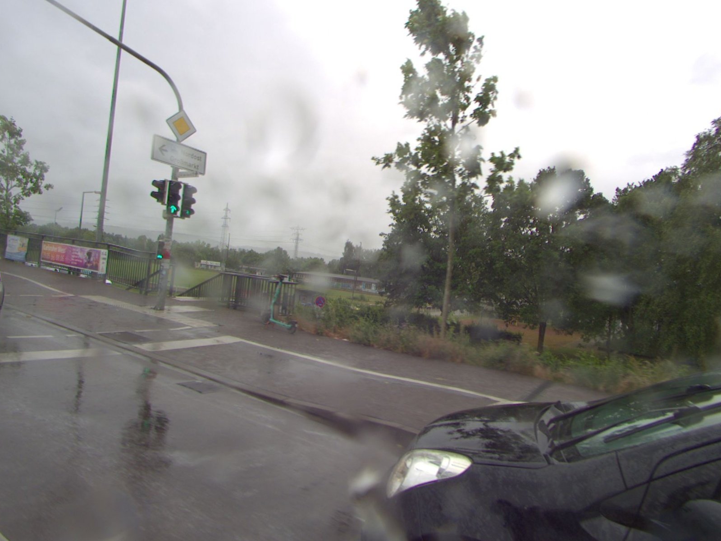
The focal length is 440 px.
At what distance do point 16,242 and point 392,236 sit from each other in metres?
25.4

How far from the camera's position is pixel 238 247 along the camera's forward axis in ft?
40.0

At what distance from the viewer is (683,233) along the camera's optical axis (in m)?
26.0

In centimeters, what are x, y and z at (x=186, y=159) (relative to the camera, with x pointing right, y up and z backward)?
(-447, 273, -1160)

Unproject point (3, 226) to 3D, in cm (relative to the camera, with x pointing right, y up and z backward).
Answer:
(-1747, 209, -2224)

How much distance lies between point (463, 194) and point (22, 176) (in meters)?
22.6

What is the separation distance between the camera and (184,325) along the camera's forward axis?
374 inches

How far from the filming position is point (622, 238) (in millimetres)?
34169

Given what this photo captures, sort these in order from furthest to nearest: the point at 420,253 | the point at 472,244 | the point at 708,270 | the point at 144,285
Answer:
1. the point at 420,253
2. the point at 472,244
3. the point at 708,270
4. the point at 144,285

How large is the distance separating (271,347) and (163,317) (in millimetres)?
3580

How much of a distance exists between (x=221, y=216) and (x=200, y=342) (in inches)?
191

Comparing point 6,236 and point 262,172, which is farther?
point 6,236

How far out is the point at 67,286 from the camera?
13759 mm

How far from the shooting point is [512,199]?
32.2 ft

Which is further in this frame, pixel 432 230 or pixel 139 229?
pixel 432 230

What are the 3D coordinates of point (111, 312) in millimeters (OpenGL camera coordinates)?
(-5764, -935, -10429)

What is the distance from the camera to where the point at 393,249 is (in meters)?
36.4

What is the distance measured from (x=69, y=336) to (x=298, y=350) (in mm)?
3795

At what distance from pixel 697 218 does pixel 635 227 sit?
6046mm

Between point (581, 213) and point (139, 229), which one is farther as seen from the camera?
point (581, 213)

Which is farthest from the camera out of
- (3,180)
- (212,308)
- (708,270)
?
(708,270)

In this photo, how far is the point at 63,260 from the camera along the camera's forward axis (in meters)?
17.2

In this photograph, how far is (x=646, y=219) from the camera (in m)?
32.0
